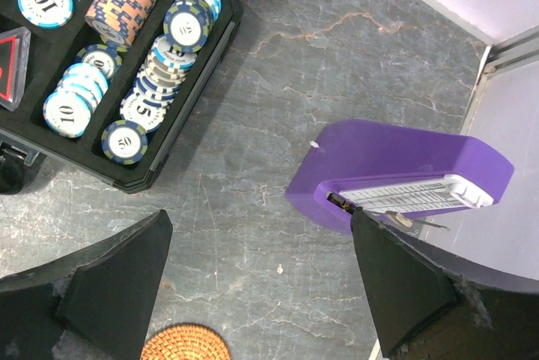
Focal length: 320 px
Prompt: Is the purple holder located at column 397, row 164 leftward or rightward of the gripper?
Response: Right

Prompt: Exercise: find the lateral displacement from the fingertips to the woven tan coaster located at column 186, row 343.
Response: 79 millimetres to the left

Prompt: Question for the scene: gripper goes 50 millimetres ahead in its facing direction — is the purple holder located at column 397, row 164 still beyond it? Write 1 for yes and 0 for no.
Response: 1

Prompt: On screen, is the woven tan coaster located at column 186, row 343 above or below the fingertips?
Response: Below

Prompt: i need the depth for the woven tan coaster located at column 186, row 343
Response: 334 millimetres

